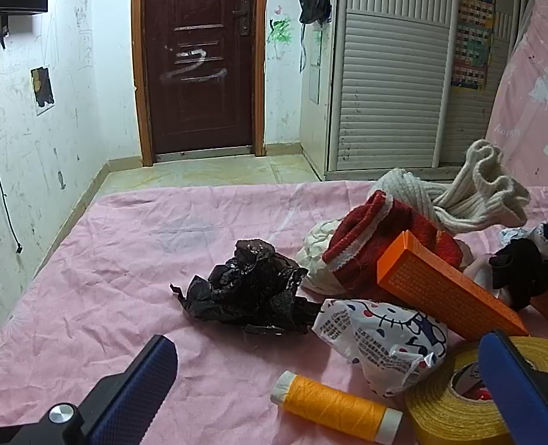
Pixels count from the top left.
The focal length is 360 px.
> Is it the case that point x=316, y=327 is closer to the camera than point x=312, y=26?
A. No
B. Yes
B. Yes
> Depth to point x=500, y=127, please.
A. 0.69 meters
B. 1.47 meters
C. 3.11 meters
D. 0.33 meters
B. 1.47 meters
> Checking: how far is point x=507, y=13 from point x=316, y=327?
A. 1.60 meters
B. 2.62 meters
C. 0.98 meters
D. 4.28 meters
B. 2.62 meters
